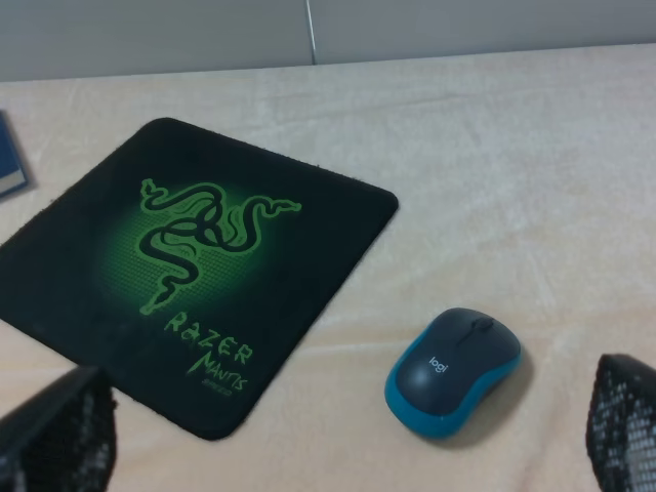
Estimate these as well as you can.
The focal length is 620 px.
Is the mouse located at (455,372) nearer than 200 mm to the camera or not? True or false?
false
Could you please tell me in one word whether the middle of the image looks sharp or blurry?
Sharp
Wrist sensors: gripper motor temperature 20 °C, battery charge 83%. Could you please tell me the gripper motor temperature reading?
20 °C
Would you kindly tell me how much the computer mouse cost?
I'm sorry, but the photo can't tell me what the mouse cost.
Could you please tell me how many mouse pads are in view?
One mouse pad.
